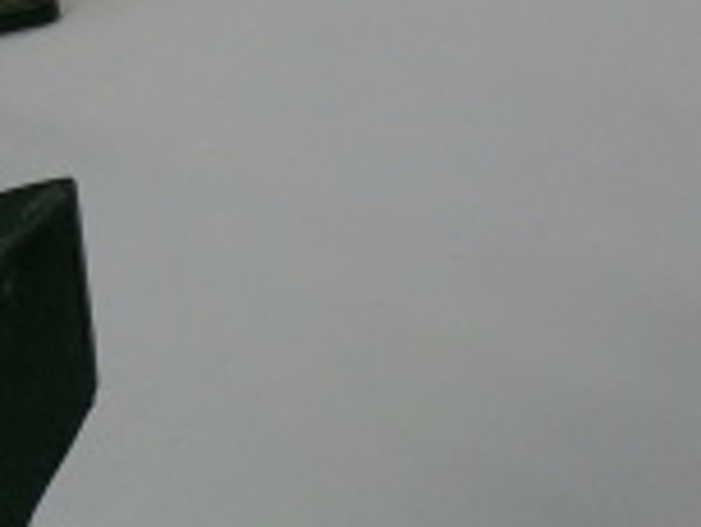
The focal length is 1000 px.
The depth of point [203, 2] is 38.2 centimetres.
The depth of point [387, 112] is 31.2 centimetres.
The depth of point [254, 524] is 22.0 centimetres.
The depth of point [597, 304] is 24.3 centimetres.
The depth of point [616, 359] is 23.0 centimetres.
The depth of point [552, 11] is 33.6 centimetres.
